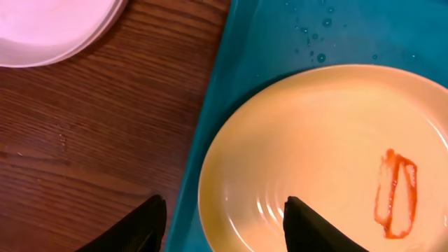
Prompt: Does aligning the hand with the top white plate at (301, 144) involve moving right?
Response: yep

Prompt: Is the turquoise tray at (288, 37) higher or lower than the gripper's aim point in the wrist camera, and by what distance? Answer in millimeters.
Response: up 59 mm

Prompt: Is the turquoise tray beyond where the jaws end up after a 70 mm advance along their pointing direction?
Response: yep

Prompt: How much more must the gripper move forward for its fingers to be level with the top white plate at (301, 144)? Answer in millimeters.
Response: about 64 mm

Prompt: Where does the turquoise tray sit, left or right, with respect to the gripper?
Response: right

